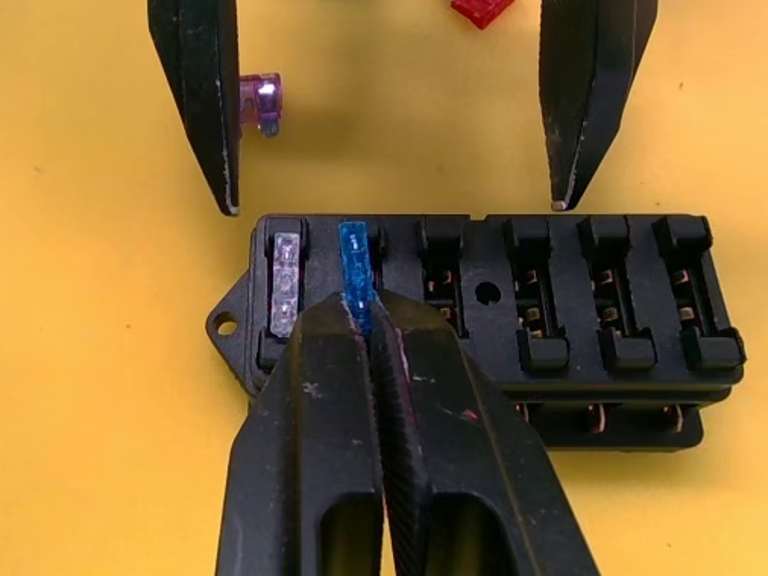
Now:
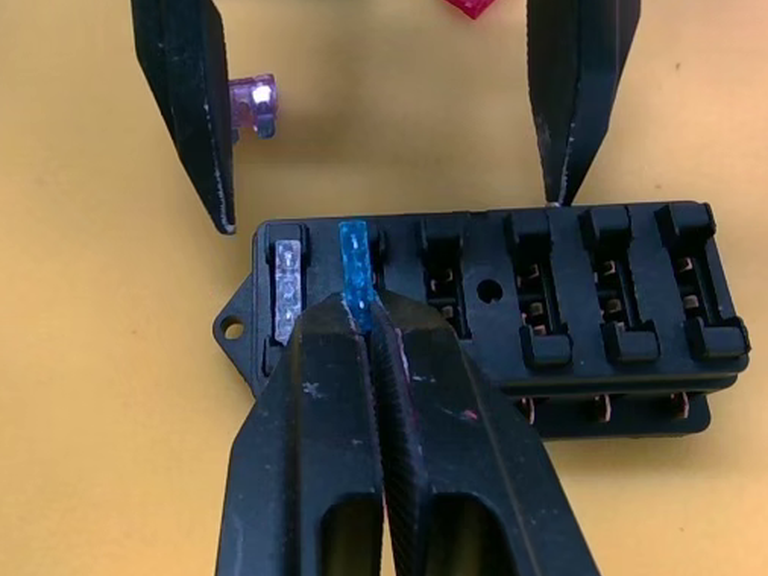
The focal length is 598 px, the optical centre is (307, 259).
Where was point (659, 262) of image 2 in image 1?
[656, 272]
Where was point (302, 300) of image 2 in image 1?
[299, 293]
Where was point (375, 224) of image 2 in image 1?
[376, 222]
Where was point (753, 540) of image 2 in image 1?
[741, 557]
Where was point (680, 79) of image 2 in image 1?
[682, 98]
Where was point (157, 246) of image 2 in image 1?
[154, 237]
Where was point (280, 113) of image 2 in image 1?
[284, 111]
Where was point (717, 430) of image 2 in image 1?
[708, 446]
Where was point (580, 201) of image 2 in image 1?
[581, 209]
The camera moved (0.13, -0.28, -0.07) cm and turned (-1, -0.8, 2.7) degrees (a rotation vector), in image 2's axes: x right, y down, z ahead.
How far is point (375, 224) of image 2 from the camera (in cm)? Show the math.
In image 1: (376, 222)
Lens distortion: small
Without the rotation = (376, 222) rotated by (1, 0.8, -2.7) degrees = (382, 208)
Disparity in y = 208 − 224 = -16 px
Pixels from centre = 208 − 259 = -51 px
Depth = (focal length × move down − pixels from centre × move ahead) ÷ disparity = (598 × (-0.28) − (-51) × (-0.07)) ÷ (-16) = (-167.44 − 3.57) ÷ (-16) = -171.01 ÷ (-16) = 10.7 cm
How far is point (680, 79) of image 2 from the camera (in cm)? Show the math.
In image 1: (682, 98)
Lens distortion: small
Without the rotation = (682, 98) rotated by (1, 0.8, -2.7) degrees = (687, 67)
Disparity in y = 67 − 79 = -12 px
Pixels from centre = 67 − 259 = -192 px
Depth = (focal length × move down − pixels from centre × move ahead) ÷ disparity = (598 × (-0.28) − (-192) × (-0.07)) ÷ (-12) = (-167.44 − 13.44) ÷ (-12) = -180.88 ÷ (-12) = 15.1 cm
